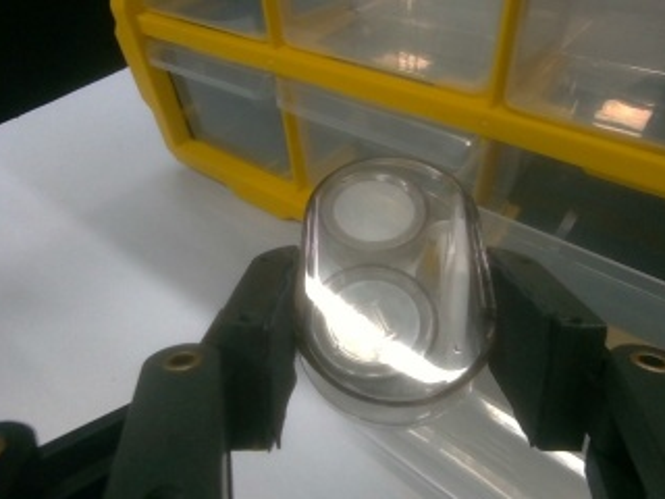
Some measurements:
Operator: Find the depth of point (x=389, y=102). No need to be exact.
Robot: 8 in
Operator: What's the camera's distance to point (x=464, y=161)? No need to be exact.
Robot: 8 in
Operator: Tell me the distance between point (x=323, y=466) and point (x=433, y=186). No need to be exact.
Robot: 6 in
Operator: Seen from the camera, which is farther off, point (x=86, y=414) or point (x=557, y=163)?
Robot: Point (x=86, y=414)
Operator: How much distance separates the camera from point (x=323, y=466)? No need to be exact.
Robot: 8 in
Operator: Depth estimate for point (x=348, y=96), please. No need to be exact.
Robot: 9 in
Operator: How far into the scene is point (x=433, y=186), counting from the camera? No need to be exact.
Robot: 3 in
